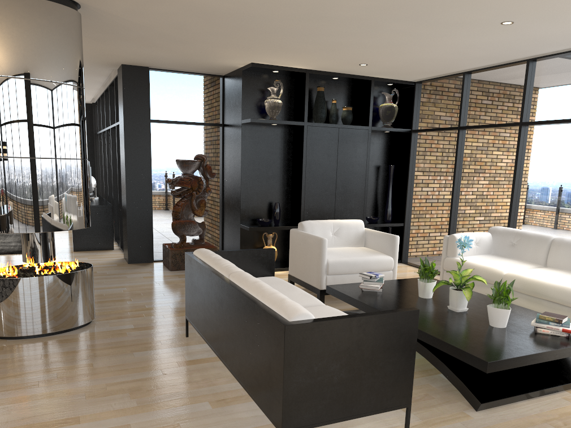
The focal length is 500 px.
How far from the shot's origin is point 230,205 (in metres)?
7.41

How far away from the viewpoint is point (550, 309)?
4.47 m

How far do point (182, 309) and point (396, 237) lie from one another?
8.10 ft

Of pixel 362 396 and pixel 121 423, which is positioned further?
pixel 121 423

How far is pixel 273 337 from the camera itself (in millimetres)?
2473

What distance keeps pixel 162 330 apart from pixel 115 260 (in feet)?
11.0

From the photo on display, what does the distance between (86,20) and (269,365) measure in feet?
12.6

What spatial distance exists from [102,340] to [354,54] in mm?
4084

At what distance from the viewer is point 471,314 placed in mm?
3988

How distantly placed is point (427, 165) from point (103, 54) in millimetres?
4617

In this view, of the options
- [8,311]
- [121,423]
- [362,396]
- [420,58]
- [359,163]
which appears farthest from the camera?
[359,163]

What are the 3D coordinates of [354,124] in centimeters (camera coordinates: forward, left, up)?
(765, -103, 133)

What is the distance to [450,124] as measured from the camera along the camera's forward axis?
276 inches

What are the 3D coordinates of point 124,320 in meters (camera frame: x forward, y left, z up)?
(4.65, 1.52, -1.01)

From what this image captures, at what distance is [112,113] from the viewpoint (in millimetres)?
8976

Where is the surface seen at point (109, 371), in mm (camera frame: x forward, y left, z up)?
(3506, 1266, -1130)

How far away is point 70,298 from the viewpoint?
168 inches

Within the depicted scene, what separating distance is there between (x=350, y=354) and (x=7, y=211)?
2.99 m

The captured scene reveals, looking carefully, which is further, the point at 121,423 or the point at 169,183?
the point at 169,183

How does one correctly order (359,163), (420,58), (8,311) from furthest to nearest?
(359,163) → (420,58) → (8,311)

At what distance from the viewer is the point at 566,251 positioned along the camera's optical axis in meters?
4.96

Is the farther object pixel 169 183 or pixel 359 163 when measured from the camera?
pixel 359 163

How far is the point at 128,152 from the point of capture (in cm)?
706
